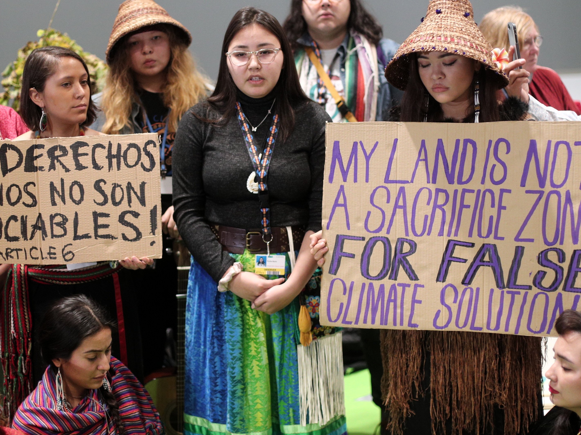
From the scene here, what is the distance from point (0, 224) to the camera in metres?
2.24

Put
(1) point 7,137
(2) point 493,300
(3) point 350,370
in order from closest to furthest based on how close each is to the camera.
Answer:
(2) point 493,300, (1) point 7,137, (3) point 350,370

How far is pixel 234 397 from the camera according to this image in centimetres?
229

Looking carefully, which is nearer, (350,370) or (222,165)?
(222,165)

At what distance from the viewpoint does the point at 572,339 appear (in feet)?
6.40

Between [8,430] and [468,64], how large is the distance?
1.80m

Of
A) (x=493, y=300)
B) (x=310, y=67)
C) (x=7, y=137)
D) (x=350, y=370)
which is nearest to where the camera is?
(x=493, y=300)

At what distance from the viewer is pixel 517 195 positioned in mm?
2043

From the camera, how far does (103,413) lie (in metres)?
2.25

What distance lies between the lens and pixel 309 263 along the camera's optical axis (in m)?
2.22

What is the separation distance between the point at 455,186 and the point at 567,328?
1.70 ft

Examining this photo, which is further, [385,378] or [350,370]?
[350,370]

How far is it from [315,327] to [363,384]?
5.78 ft

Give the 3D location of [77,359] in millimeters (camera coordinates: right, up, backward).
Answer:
(-696, -463, -2171)

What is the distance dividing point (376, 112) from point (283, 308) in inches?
54.4

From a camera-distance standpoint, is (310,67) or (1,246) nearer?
(1,246)

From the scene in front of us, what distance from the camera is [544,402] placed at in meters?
2.90

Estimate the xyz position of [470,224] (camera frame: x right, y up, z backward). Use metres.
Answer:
(0.55, -0.02, -2.07)

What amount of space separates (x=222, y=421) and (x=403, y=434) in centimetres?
61

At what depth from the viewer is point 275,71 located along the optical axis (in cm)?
227

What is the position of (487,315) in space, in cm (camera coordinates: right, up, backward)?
(59, -29, -205)

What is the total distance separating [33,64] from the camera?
232cm

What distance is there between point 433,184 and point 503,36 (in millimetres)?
1429
